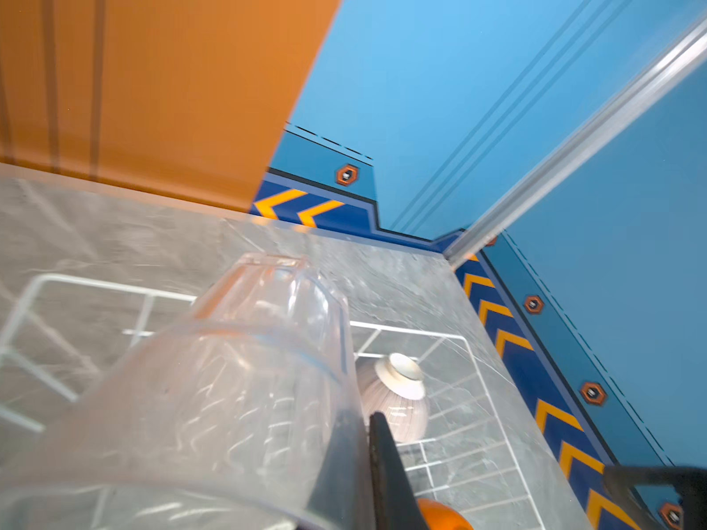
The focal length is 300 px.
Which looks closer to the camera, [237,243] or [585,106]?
[237,243]

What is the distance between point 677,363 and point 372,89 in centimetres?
68.1

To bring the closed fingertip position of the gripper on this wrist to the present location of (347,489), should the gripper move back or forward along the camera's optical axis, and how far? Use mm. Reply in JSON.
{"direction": "back", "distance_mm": 30}

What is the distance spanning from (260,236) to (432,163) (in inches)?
13.80

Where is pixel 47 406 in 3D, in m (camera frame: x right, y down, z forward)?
(-0.248, 0.107, 0.249)

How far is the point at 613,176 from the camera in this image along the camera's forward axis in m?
0.601

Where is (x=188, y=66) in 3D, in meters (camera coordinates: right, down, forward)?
(-0.186, -0.209, 0.336)

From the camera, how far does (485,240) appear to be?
31.32 inches

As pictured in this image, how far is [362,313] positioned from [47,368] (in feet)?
1.224

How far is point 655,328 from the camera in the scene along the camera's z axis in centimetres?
53.6

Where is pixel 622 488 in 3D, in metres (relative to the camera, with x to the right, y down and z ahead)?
(0.177, 0.138, 0.193)

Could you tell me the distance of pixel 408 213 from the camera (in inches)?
26.55

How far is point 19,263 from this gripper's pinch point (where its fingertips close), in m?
0.378

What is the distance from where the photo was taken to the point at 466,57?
16.82 inches

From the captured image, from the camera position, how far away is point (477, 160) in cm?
60.9

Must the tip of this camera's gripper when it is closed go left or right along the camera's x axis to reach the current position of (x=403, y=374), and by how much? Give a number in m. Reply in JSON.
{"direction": "right", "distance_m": 0.060}

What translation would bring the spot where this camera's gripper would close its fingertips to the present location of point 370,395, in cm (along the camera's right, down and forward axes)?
(1.9, 9.6, 26.2)

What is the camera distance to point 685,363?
1.649ft

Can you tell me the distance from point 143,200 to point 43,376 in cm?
22.3

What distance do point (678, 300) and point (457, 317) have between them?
383 millimetres

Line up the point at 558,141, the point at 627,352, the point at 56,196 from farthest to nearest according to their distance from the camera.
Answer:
the point at 558,141 → the point at 627,352 → the point at 56,196

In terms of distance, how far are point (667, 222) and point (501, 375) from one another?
412mm

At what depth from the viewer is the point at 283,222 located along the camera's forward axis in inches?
21.51

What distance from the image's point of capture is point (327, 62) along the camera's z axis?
376 millimetres

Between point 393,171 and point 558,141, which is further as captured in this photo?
point 558,141

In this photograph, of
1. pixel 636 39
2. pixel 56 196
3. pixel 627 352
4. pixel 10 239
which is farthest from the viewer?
pixel 627 352
